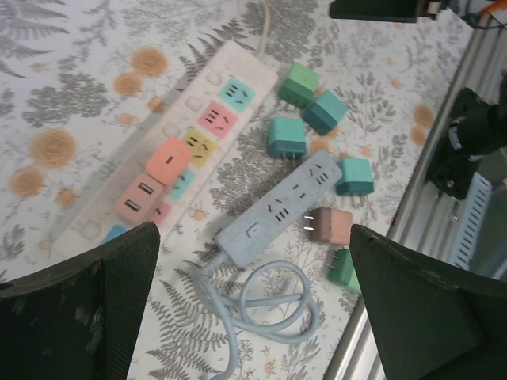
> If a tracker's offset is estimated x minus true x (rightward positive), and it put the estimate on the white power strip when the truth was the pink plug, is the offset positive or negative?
positive
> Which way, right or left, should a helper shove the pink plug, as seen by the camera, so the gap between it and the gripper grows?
left
